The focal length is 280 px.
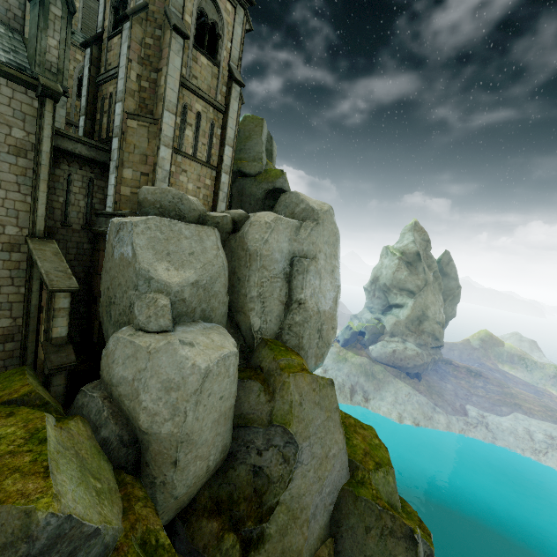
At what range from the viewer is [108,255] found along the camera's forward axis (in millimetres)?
12181

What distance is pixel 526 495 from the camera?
32341mm

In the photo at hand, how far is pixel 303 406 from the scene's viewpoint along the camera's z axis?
40.2ft

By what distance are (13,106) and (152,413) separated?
13166 millimetres

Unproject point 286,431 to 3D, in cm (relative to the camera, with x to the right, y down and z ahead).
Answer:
(35, 627, 1156)

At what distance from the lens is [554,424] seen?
40646 millimetres

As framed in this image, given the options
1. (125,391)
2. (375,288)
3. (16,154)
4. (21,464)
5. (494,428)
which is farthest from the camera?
(375,288)

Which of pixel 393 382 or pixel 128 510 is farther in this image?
pixel 393 382

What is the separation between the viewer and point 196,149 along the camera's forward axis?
16.1 metres

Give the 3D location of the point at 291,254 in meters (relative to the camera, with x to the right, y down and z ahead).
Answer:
(0.73, -1.37, 15.93)

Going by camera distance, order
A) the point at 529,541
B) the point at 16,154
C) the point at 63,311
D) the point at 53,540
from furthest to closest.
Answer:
the point at 529,541 > the point at 16,154 > the point at 63,311 > the point at 53,540

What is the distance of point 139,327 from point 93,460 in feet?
13.2

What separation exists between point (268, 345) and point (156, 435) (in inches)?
250

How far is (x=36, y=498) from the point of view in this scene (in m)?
5.30

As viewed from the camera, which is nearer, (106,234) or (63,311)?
(63,311)

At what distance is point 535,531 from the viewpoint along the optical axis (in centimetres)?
2908

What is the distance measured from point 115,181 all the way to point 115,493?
12669 millimetres

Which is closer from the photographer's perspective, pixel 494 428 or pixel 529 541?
pixel 529 541

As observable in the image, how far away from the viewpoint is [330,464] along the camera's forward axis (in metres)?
12.3

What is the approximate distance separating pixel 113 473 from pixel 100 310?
6779 mm

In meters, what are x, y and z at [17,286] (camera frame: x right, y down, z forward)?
(-11.31, 0.36, 12.25)

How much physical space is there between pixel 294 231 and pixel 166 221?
7027 millimetres

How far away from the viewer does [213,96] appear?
16513 mm
